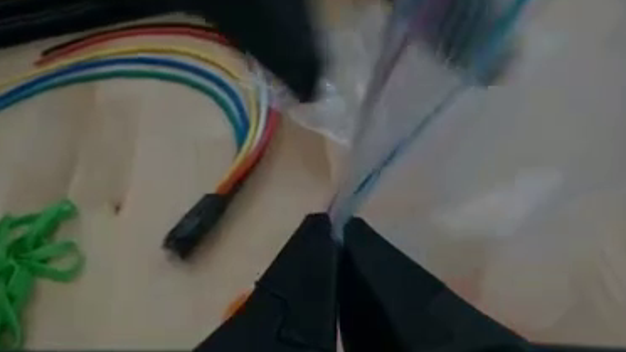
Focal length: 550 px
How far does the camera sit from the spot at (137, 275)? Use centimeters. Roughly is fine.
29 cm.
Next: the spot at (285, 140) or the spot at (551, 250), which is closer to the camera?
The spot at (551, 250).
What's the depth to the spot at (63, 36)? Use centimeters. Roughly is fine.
49 cm.
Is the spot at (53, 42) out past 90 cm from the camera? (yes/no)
No.
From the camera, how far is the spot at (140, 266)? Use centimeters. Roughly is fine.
30 cm.
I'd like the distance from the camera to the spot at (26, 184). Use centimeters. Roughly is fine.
36 cm.
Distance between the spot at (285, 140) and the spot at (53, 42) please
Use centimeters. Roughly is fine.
28 cm.
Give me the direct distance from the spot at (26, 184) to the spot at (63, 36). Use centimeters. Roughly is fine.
19 cm.
